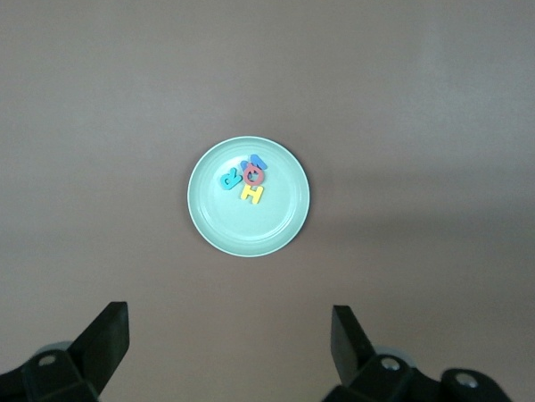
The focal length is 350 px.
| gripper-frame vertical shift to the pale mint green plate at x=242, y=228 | 4 cm down |
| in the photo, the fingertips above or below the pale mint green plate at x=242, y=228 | below |
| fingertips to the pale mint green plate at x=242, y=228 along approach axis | 43 cm |
